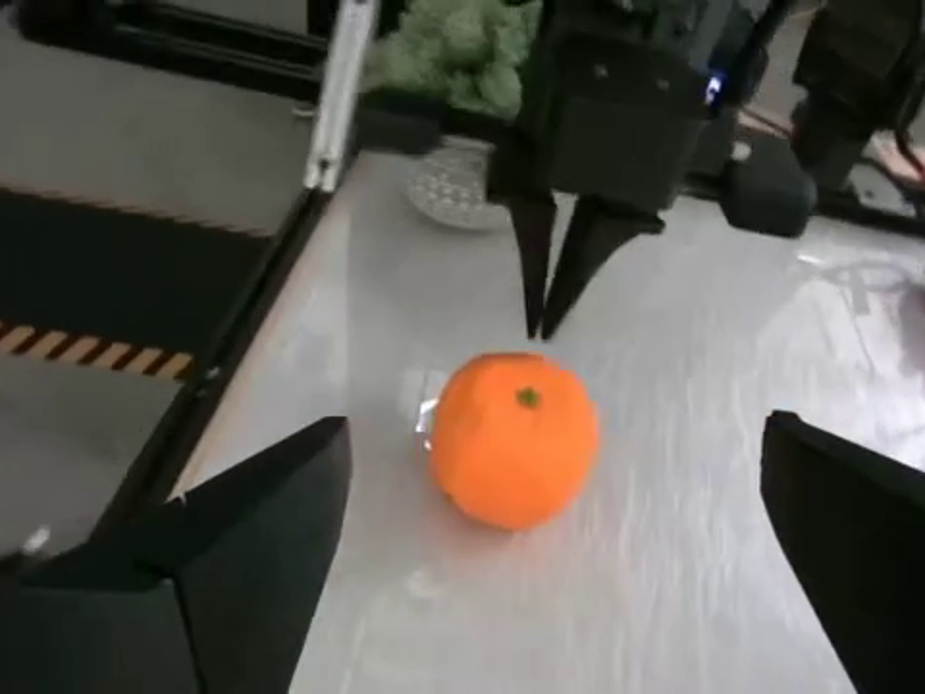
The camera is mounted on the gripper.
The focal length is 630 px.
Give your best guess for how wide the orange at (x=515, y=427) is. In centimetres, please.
Close to 6.9 cm.
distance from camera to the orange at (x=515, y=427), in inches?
It's roughly 9.7 in from the lens.
